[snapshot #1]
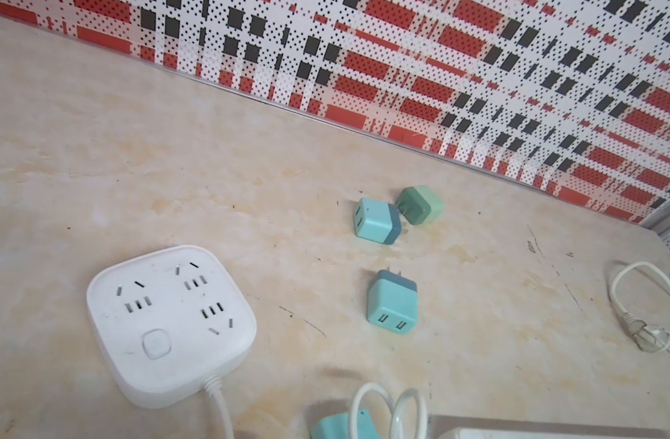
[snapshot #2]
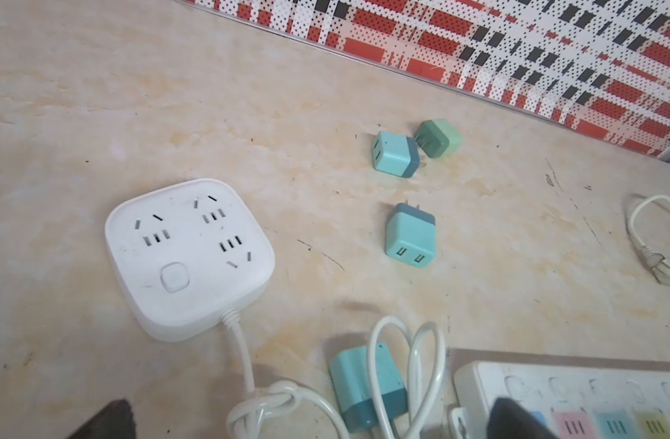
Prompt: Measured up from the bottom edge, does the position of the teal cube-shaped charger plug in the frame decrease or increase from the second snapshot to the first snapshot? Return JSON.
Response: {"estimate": "decrease"}

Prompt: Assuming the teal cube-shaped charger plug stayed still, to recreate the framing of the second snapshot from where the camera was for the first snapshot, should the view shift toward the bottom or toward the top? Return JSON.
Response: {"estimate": "toward the bottom"}

